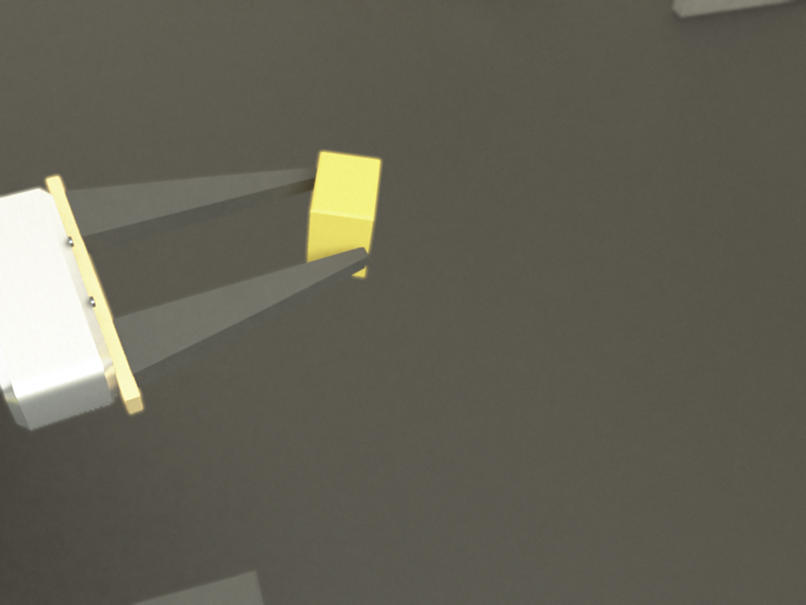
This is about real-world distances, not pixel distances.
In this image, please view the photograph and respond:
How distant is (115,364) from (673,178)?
205.7cm

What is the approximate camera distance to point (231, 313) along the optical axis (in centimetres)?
38.7

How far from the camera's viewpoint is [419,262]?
199.9 cm

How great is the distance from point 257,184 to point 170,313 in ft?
0.275

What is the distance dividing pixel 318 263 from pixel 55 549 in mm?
1289

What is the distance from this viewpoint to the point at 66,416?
365 mm

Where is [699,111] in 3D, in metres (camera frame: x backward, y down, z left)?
(-2.440, -0.516, -0.802)

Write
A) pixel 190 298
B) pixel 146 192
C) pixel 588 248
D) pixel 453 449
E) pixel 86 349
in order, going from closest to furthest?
pixel 86 349 < pixel 190 298 < pixel 146 192 < pixel 453 449 < pixel 588 248

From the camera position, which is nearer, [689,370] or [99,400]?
[99,400]

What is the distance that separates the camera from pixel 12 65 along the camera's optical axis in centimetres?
246.2

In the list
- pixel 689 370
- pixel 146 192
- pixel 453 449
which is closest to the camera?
pixel 146 192

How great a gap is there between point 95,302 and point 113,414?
1.387 metres

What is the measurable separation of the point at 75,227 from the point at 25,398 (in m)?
0.091

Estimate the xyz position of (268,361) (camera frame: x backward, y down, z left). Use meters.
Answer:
(-1.790, 0.117, 0.267)

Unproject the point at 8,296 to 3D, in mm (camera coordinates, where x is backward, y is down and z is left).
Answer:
(-364, -3, 159)

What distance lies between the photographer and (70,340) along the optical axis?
356 mm

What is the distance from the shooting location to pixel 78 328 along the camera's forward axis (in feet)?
1.180

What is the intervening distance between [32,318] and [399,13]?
99.88 inches

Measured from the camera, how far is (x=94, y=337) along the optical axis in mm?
359

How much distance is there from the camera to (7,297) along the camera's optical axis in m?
0.364

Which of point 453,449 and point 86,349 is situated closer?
point 86,349

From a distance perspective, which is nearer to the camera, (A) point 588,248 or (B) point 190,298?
(B) point 190,298

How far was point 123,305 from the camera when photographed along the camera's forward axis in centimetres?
187.8
